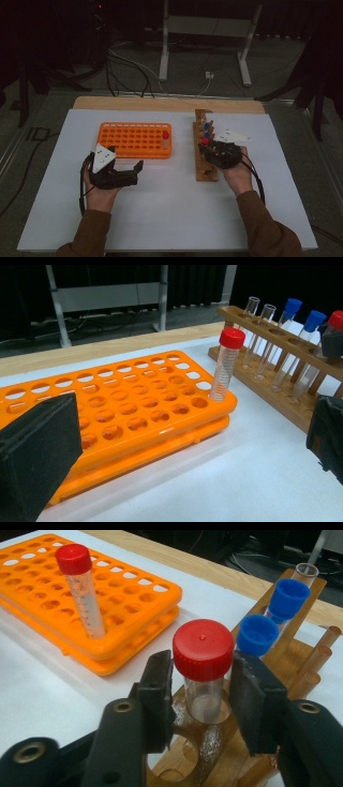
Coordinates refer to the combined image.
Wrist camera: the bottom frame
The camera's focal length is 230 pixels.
distance pixel column 336, row 610 to the red-capped test tube at column 204, row 671:
37.3 centimetres
pixel column 172, row 600 to pixel column 175, row 596 straight line:
0.6 centimetres
which farther pixel column 60, row 609 vs the red-capped test tube at column 204, row 671:
pixel column 60, row 609
pixel column 175, row 596 or pixel column 336, row 610 nearer camera:
pixel column 175, row 596
